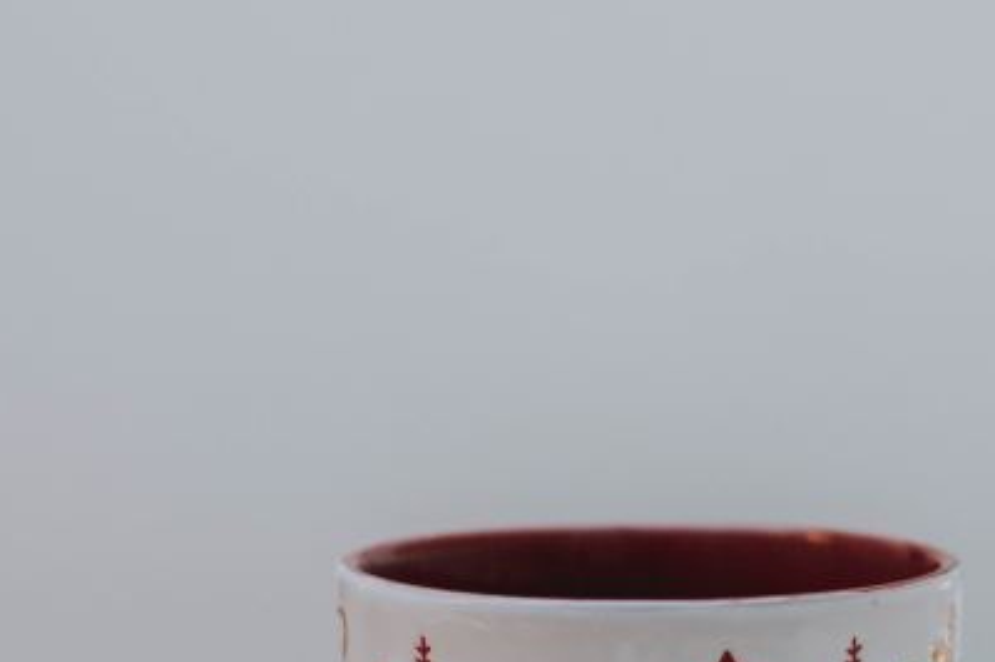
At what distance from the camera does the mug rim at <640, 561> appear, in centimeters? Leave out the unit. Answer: 59.9
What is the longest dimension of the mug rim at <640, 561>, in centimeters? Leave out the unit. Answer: 8.8
